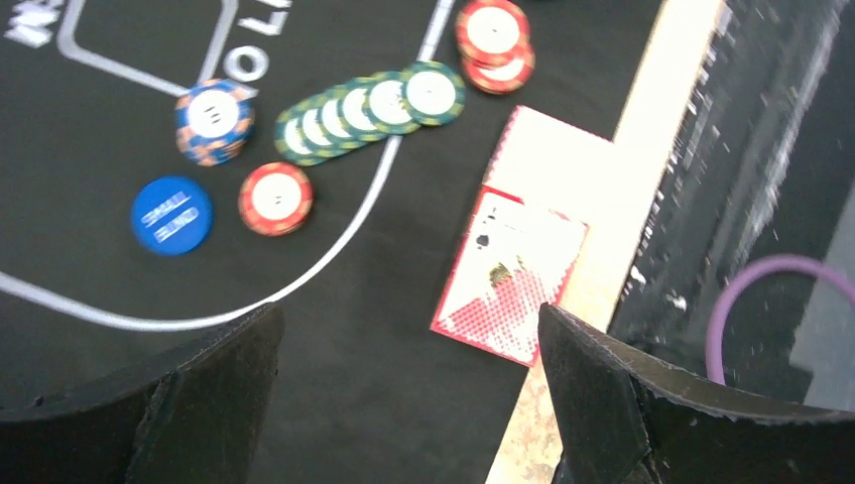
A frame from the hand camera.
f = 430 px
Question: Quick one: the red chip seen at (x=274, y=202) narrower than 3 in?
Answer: Yes.

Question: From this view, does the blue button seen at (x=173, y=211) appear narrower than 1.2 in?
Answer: No.

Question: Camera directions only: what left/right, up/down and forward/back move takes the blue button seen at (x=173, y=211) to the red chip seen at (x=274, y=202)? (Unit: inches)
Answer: Right by 2.7 in, up by 0.2 in and back by 0.5 in.

